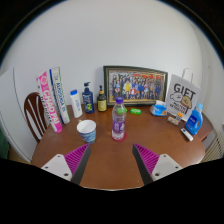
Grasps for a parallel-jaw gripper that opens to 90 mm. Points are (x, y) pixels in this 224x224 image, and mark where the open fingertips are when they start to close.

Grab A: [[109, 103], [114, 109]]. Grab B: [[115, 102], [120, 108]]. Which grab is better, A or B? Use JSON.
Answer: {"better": "B", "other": "misses"}

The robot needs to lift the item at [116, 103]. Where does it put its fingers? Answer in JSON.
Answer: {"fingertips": [[112, 104], [126, 106]]}

